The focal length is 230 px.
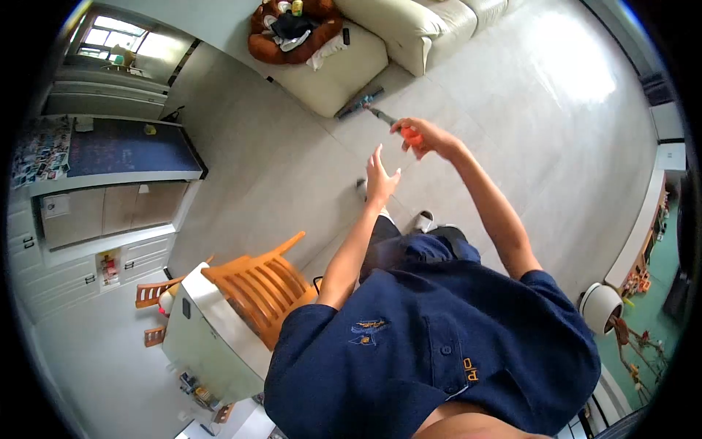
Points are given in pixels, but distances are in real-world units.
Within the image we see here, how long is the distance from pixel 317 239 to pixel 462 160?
4.543 feet

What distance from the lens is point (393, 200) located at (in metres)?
1.544

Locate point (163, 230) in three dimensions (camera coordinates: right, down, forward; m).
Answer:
(-2.578, 0.043, 2.279)

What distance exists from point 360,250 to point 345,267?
66 mm

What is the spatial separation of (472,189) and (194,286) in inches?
63.53

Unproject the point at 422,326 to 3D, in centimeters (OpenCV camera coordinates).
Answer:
(8.9, 12.5, 25.4)

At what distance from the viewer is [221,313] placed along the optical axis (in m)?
1.253

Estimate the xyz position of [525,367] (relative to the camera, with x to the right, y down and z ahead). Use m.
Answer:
(0.185, 0.149, 0.149)

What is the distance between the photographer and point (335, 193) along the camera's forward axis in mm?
1617

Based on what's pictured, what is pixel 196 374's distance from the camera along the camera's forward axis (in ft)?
4.473

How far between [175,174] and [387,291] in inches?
94.43

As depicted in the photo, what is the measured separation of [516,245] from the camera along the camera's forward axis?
0.326m

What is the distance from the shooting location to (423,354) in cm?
21.2

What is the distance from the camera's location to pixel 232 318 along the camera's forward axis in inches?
49.95

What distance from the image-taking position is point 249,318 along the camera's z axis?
2.564 ft

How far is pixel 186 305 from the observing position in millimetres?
1179

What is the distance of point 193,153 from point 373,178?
7.066 feet
